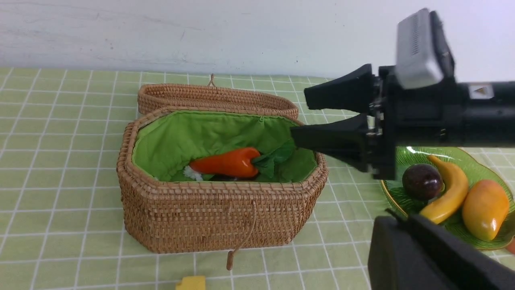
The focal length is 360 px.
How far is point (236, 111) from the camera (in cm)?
54.8
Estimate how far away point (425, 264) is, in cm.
8.4
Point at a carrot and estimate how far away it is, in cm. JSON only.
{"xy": [227, 162], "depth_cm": 52.2}
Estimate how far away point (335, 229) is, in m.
0.56
